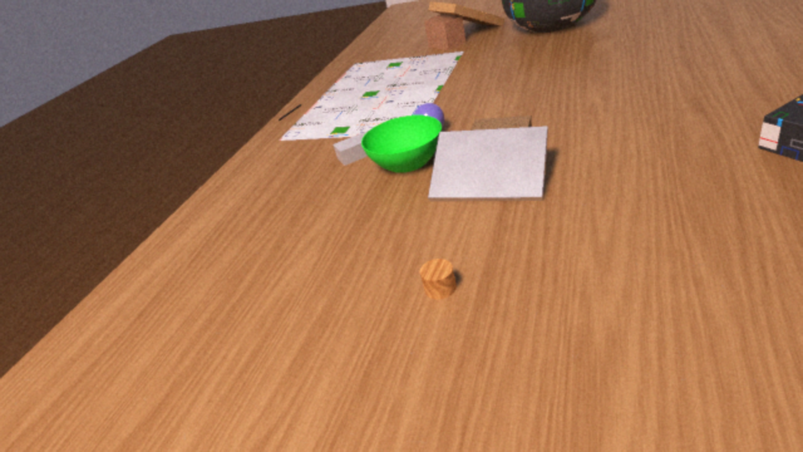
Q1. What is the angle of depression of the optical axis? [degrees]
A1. 34

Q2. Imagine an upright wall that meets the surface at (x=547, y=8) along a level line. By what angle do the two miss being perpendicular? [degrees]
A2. 83

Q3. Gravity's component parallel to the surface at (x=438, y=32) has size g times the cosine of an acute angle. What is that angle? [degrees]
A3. 0

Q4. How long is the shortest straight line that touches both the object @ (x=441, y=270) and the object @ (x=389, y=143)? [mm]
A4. 171

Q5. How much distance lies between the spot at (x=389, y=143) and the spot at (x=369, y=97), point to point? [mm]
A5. 209

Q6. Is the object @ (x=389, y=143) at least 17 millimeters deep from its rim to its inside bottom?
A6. Yes.

